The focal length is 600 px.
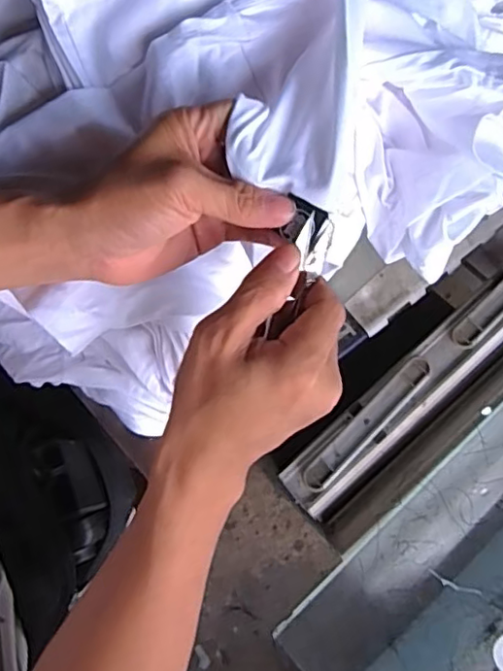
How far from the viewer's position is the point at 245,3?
36.8 centimetres

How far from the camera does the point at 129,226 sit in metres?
0.300

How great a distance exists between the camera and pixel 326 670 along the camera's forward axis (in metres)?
0.484

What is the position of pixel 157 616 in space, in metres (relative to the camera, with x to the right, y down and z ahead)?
(-0.048, 0.142, 0.333)

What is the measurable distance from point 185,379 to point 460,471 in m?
0.283

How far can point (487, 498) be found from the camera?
0.483m

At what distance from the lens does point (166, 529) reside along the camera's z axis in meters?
0.328

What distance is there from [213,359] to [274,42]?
0.224 m

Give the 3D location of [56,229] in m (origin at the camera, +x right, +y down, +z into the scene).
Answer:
(-0.099, -0.056, 0.307)

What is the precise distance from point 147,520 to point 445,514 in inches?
10.17

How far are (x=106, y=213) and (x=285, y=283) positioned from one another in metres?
0.096

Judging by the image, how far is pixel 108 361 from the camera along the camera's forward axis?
0.432m

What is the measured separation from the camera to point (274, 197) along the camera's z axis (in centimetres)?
30.8

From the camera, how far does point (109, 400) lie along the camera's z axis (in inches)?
17.24

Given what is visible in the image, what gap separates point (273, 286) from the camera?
30.2 cm

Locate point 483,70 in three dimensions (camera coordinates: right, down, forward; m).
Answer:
(0.167, -0.193, 0.414)
